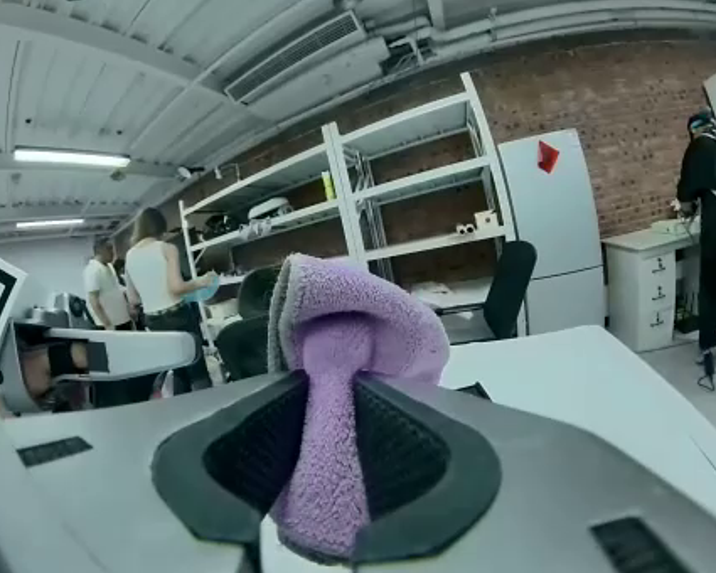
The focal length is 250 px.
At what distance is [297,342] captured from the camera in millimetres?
114

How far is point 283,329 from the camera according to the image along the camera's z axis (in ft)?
0.38

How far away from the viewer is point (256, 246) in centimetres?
292.1

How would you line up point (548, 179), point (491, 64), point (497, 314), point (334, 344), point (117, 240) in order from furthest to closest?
point (117, 240) → point (491, 64) → point (548, 179) → point (497, 314) → point (334, 344)

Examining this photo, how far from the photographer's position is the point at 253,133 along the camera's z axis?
2442mm

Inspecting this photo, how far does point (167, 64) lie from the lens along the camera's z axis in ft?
3.89

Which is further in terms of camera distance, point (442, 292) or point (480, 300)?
point (442, 292)

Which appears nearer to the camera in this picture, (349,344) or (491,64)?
(349,344)

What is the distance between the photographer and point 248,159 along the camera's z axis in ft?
8.95

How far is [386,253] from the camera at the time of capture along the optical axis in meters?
1.73

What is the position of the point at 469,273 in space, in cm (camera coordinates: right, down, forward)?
(98.1, -9.4, 218.4)

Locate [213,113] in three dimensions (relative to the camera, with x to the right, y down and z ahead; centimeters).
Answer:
(-165.2, -195.5, 221.8)

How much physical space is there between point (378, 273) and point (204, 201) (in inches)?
74.74

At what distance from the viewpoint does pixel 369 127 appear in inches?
60.74

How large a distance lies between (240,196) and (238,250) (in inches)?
37.25

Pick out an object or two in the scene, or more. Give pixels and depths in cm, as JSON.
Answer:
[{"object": "cloth", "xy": [342, 400], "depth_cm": 10.7}]

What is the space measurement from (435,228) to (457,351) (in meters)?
1.69

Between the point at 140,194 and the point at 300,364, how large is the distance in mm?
5732
